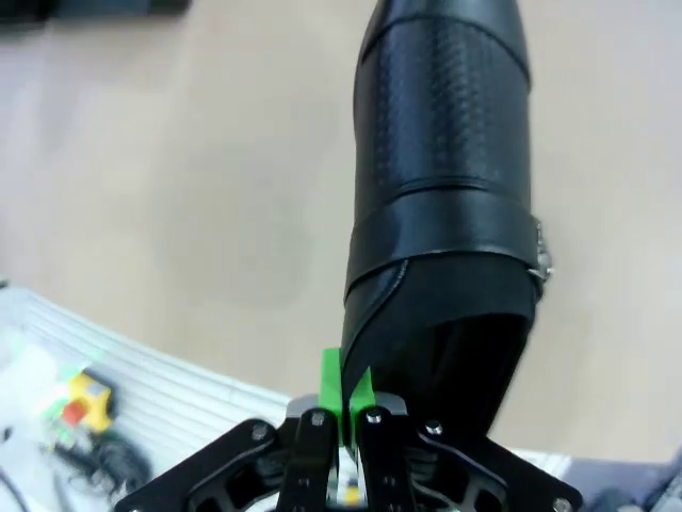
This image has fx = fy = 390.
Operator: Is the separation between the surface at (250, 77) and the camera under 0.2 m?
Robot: no
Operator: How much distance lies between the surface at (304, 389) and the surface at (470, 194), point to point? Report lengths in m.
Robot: 0.303 m
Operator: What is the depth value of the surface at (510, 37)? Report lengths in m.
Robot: 0.110 m
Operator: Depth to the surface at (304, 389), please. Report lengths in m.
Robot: 0.359 m
